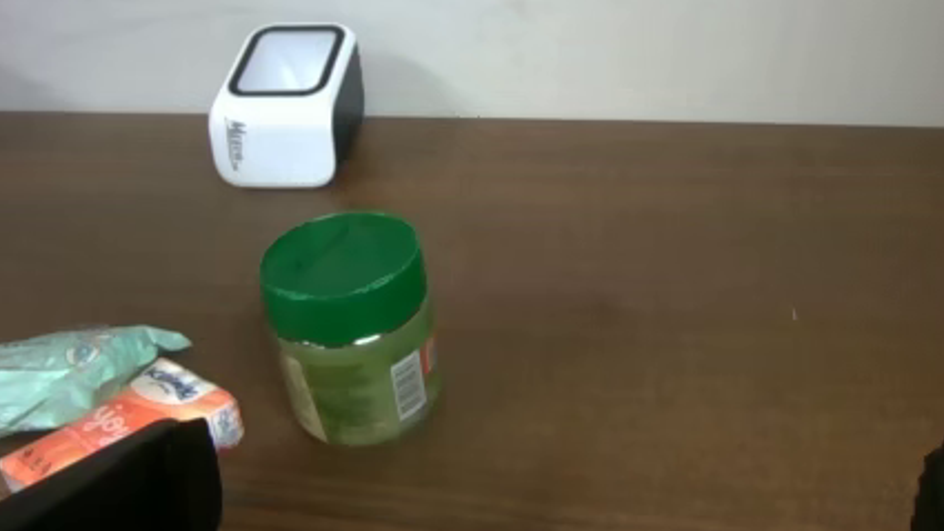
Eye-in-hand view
If this photo were flipped upside down, would the barcode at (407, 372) appear below the jar? -> no
To keep clear of the jar, which way should the gripper head, right or left, from the camera's view? -> right
Treating the picture as a map oriented with south at the top, which is further south: the barcode or the jar? -> the jar
